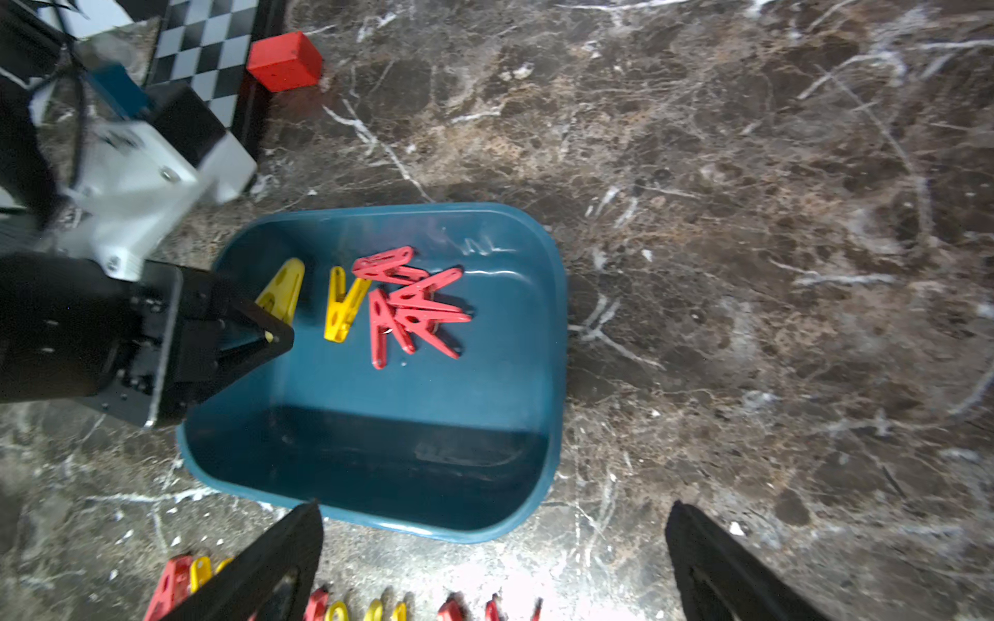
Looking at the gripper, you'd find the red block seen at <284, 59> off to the left in this shot.
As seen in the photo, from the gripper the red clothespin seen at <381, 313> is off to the left.
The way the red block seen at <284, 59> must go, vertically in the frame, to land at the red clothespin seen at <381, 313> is down.
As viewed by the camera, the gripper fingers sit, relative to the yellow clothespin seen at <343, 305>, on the right.
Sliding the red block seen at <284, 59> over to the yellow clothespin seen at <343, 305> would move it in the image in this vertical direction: down.
